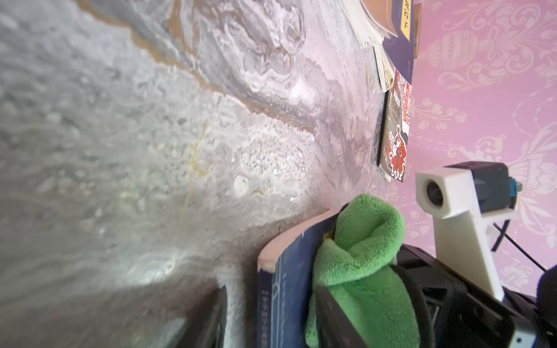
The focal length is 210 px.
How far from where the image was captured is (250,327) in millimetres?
117

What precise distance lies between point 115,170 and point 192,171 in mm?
25

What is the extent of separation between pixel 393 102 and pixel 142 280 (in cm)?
51.8

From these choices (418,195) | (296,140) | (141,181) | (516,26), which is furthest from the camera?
(516,26)

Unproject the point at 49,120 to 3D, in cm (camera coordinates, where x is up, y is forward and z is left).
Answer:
(1.2, 4.7, 5.3)

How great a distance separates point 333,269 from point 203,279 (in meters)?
0.09

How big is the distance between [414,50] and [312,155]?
394 millimetres

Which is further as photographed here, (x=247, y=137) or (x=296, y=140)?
(x=296, y=140)

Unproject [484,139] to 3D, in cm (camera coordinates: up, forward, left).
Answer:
(7.7, 52.9, -49.1)

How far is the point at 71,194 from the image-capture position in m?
0.05

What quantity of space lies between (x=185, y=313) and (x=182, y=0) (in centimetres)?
10.6

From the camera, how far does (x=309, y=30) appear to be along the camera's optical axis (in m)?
0.15

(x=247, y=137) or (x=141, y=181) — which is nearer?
(x=141, y=181)

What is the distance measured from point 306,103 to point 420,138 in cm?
57.8

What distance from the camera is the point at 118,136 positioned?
5.9 cm

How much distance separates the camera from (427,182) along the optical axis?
174mm

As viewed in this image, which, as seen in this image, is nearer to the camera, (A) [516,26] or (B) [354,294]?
(B) [354,294]

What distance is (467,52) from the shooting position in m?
0.53

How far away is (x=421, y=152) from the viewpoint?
23.56 inches

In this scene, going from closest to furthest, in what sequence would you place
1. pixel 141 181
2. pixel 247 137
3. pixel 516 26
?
pixel 141 181, pixel 247 137, pixel 516 26

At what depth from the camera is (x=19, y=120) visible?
0.04m

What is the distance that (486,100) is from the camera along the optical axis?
0.52 meters

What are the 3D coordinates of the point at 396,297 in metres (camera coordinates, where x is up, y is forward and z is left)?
(-0.072, 0.134, -0.072)
